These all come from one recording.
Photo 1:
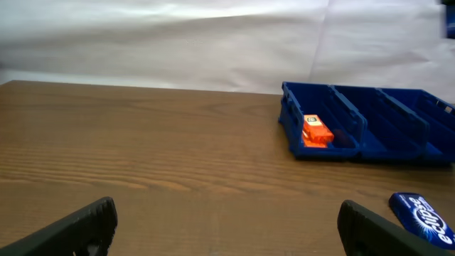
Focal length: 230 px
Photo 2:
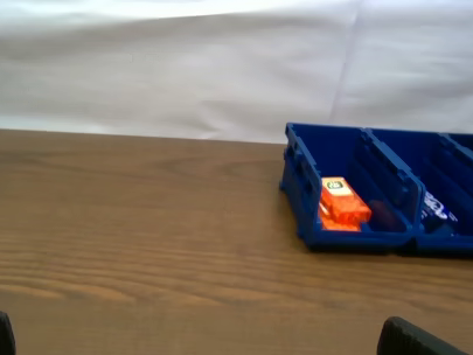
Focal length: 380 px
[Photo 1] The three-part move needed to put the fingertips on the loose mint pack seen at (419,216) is 8.9 in right, 5.6 in down and 5.6 in forward.
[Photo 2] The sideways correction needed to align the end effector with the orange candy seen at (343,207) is 5.5 in right.
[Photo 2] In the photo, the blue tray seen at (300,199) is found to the right of the gripper.
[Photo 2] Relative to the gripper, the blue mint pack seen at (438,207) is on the right.
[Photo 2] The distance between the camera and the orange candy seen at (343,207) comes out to 15.1 in.
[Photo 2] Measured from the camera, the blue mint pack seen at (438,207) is 15.9 in away.
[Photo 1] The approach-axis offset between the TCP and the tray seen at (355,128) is 10.6 in.
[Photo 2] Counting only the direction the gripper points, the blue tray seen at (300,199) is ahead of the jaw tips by 11.8 in.
